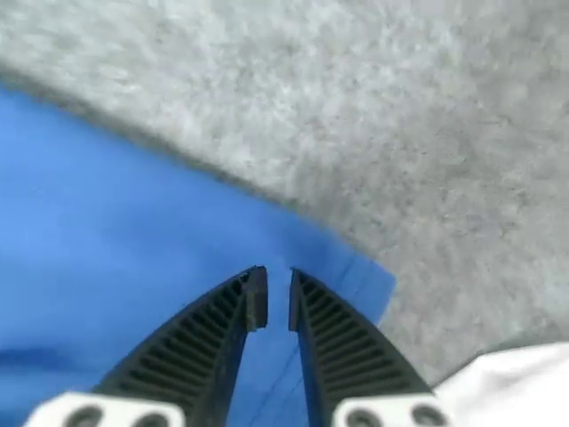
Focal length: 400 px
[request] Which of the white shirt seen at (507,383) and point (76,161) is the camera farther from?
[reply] the white shirt seen at (507,383)
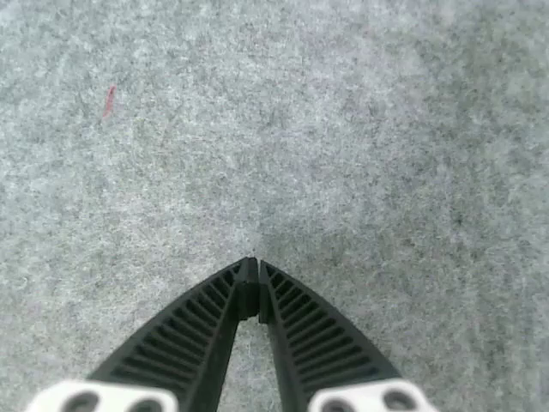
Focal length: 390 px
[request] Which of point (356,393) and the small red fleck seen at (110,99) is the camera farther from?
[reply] the small red fleck seen at (110,99)
